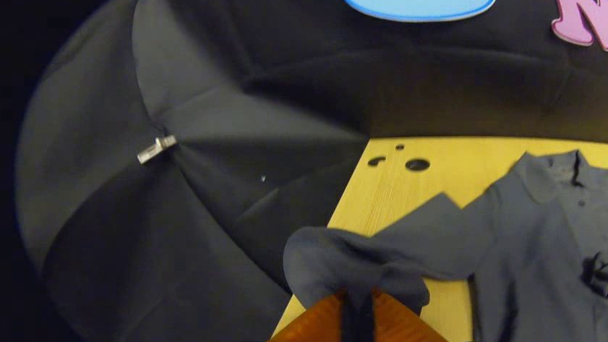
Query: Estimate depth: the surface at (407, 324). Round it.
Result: 8 centimeters.
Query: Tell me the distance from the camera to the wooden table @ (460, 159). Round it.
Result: 42 centimeters.
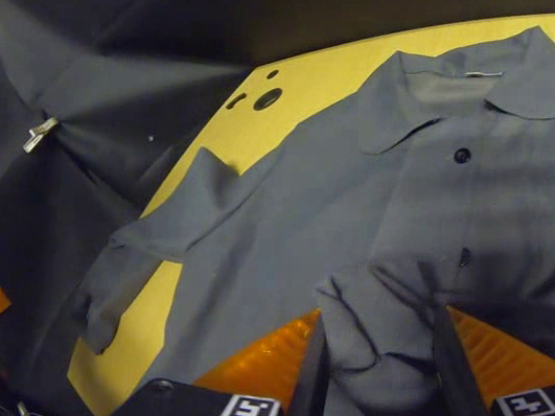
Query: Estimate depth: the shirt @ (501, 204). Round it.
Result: 19 centimeters.
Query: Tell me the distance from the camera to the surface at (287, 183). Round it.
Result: 32 centimeters.
